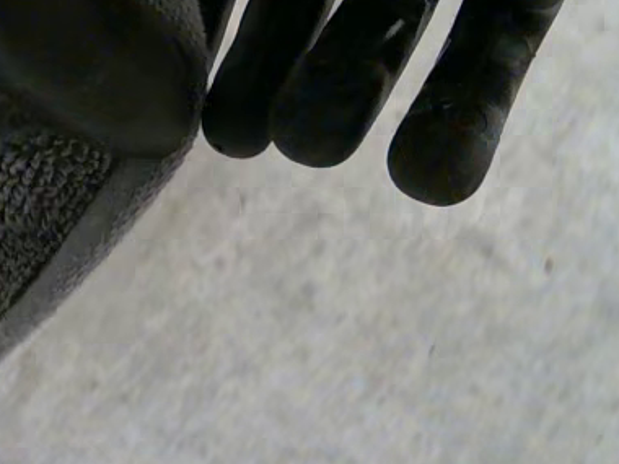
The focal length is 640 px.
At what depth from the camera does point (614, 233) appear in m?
0.71

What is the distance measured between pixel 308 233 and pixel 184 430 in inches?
10.20

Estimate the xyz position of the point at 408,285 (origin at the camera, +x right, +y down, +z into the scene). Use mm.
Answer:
(105, 58, 716)

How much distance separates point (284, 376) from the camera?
2.333 feet

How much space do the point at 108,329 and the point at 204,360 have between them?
12.0 cm

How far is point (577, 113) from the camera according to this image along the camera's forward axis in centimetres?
72.6

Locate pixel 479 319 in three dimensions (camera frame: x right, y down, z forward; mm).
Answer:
(177, 92, 706)

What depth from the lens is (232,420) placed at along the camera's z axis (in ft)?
2.32

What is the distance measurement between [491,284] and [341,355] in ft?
0.58

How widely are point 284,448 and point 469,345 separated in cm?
22.6

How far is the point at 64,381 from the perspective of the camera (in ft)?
2.38

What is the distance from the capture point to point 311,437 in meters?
0.70

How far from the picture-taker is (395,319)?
2.335 feet

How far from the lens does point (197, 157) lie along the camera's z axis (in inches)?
29.62

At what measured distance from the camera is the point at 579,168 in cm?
71.9

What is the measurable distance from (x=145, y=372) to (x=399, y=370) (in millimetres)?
282

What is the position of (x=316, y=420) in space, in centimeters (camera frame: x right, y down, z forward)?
(0.6, 20.2, 70.3)

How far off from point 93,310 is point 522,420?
481mm
